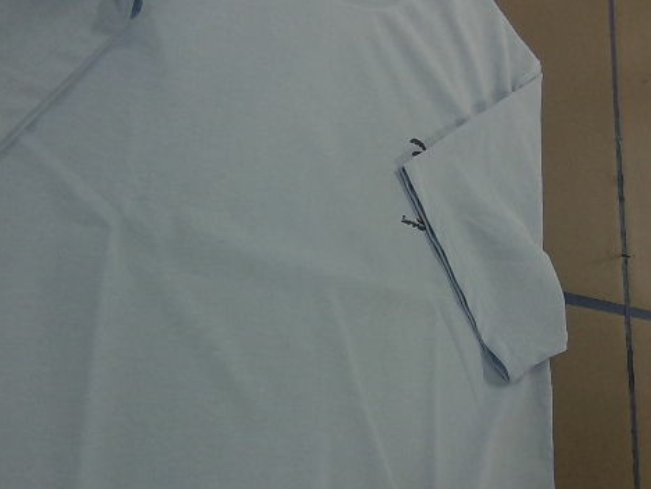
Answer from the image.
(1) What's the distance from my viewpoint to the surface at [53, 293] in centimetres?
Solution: 27.0
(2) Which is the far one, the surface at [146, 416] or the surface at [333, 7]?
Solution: surface at [333, 7]
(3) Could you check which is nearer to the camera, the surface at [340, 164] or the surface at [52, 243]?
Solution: surface at [52, 243]
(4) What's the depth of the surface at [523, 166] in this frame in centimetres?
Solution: 52.8
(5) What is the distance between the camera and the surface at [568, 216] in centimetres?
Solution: 57.7
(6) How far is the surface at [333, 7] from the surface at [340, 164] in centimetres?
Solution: 10.2
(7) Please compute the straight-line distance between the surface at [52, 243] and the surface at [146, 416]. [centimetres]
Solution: 8.8
